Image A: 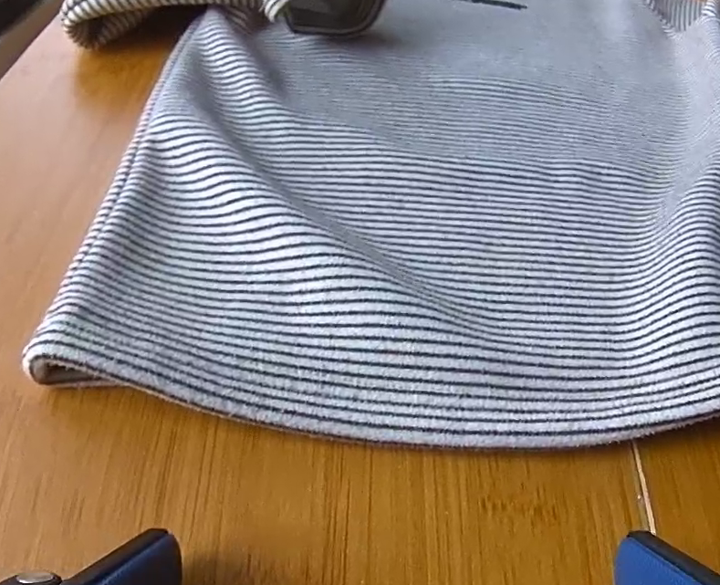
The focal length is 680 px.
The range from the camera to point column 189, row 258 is 217 millimetres.
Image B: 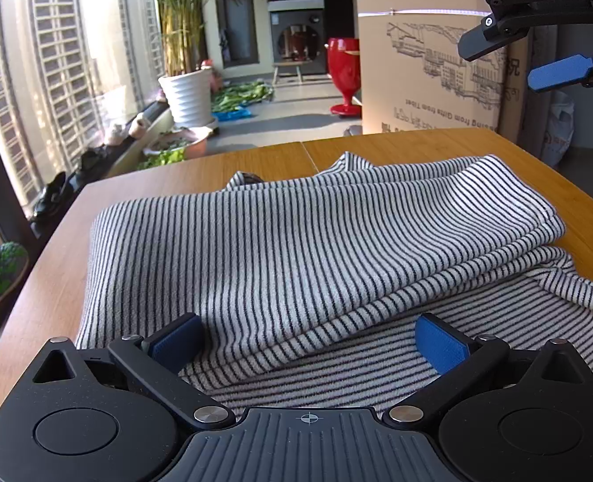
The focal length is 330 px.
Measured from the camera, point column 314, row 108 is 2288 millimetres away.
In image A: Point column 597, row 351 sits 199 millimetres from the camera.
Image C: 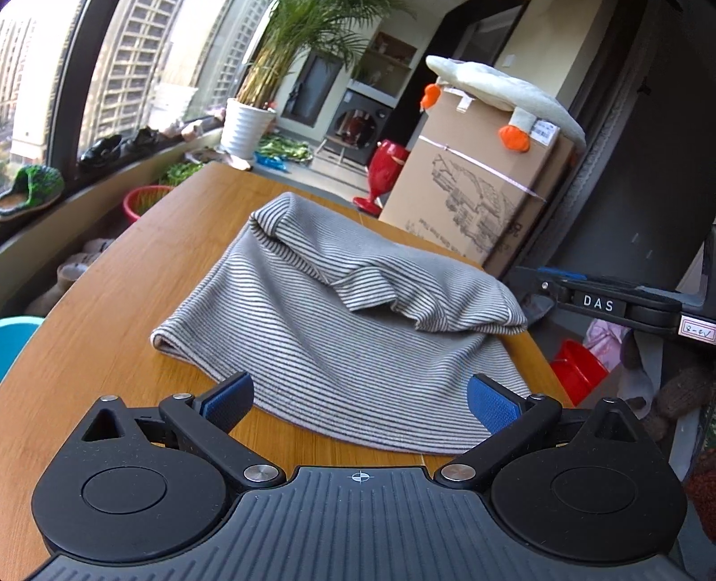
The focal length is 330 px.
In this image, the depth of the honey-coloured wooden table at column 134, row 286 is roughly 246 millimetres.
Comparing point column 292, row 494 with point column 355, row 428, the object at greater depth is point column 355, row 428.
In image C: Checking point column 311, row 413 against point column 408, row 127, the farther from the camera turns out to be point column 408, row 127.
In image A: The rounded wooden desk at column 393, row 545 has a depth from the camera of 160 millimetres.
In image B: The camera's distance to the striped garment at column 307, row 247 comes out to 161 millimetres.
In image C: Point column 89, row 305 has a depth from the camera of 204 millimetres.
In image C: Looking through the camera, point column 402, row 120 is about 3751 millimetres away.
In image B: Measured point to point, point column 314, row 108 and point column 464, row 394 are 2437 millimetres apart.
